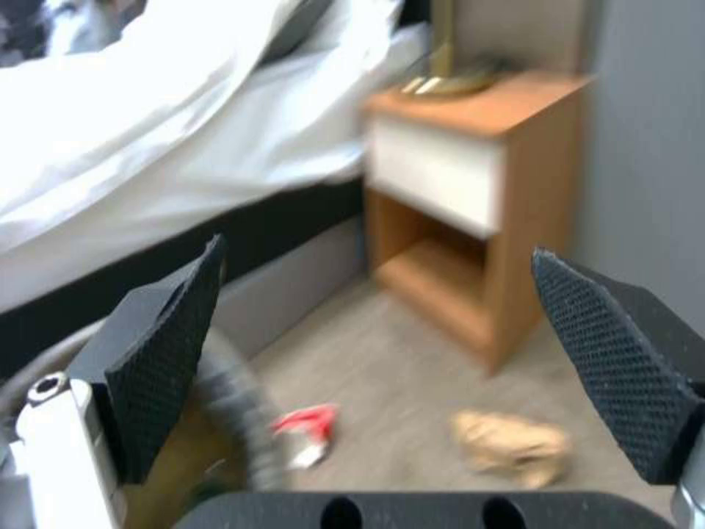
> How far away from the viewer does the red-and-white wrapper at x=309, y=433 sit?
70.8cm.
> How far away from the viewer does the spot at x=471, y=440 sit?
66.4cm.
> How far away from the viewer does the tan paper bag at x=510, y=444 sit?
64.1cm.
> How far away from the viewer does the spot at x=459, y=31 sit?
94.9cm.
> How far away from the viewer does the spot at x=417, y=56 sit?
95.8cm.
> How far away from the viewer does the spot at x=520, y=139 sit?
61.6cm.
